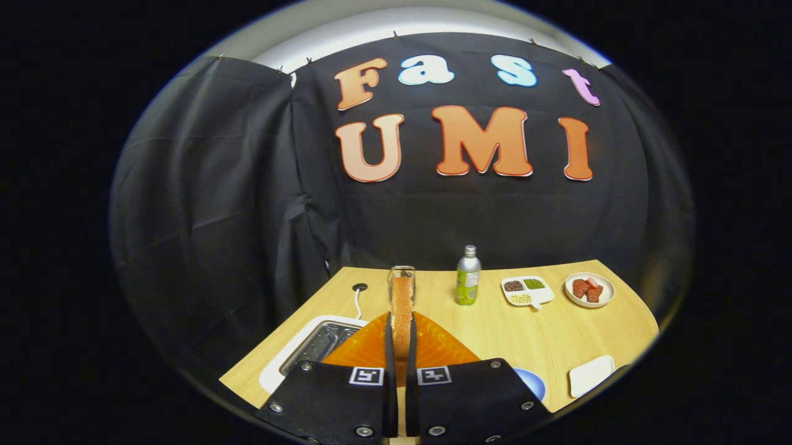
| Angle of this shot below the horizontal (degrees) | 15 |
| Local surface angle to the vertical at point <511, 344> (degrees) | 90 |
